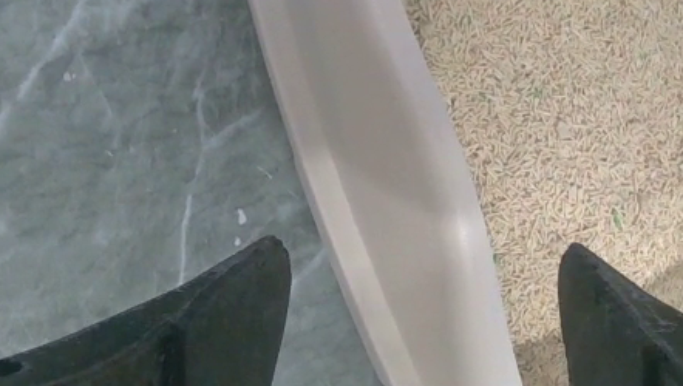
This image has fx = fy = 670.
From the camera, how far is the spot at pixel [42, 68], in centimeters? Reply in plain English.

The camera is separated from the spot at pixel [42, 68] by 28.4 centimeters.

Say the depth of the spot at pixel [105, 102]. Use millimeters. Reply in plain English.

The camera is separated from the spot at pixel [105, 102] by 291 millimeters.

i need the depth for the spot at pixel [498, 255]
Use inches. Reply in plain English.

From the lens, the spot at pixel [498, 255] is about 13.0 inches away.

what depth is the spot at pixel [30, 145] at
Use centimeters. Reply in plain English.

The camera sees the spot at pixel [30, 145] at a depth of 28.4 centimeters.

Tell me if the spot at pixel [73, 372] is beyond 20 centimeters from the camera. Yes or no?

no

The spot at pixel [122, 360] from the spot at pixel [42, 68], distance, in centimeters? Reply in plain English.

distance from the spot at pixel [122, 360] to the spot at pixel [42, 68] is roughly 22.9 centimeters

